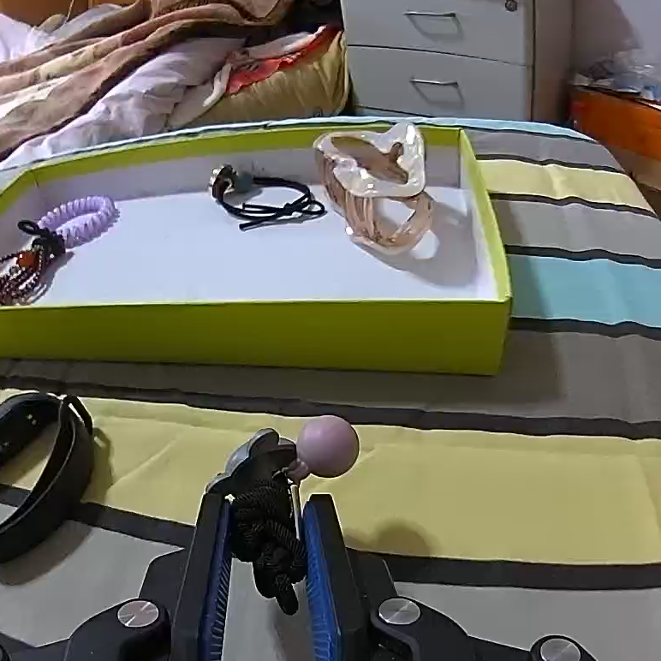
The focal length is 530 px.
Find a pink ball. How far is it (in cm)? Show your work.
Pixel: (327, 449)
Opposite edges: (320, 417), (335, 476)
Span in pixels = √((335 − 320)² + (476 − 417)²) = 61 px
Actual span ≈ 1.4 cm
Depth = focal length × actual span / span in pixels = 530 × 1.4 / 61 = 12.2 cm
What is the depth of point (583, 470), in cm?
13.9
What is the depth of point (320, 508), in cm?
10.8
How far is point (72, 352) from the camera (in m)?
0.208
